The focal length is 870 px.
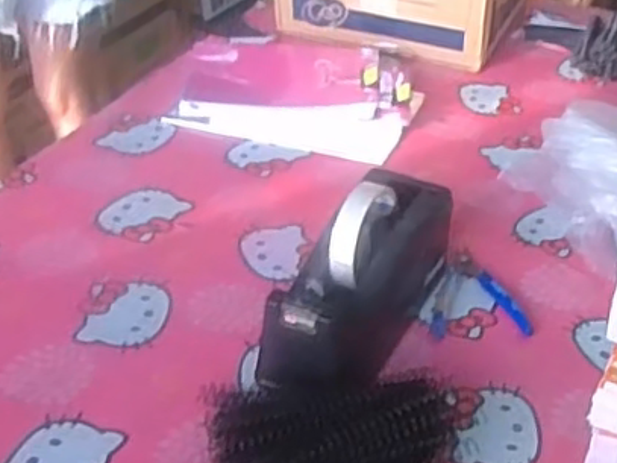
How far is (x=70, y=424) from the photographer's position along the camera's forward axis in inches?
25.90

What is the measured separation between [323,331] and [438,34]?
0.619 meters

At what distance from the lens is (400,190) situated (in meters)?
0.729

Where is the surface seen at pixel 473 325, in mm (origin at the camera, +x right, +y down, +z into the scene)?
(144, 80, 723)

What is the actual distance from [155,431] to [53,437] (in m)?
0.068

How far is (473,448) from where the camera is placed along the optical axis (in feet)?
2.003

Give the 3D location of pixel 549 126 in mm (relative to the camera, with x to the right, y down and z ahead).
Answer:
(237, -102, 819)

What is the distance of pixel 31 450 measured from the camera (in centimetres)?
63.8

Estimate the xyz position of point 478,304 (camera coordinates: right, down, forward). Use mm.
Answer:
(152, 64, 743)

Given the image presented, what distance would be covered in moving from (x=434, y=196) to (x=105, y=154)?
1.314 ft

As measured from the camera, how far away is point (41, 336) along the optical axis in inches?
29.02

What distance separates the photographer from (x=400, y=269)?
670mm

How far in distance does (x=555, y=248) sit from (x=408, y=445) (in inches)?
11.84

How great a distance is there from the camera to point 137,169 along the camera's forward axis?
0.947 metres

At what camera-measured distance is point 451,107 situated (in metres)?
1.047

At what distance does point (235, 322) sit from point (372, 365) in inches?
5.29

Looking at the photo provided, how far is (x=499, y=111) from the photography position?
1043 mm
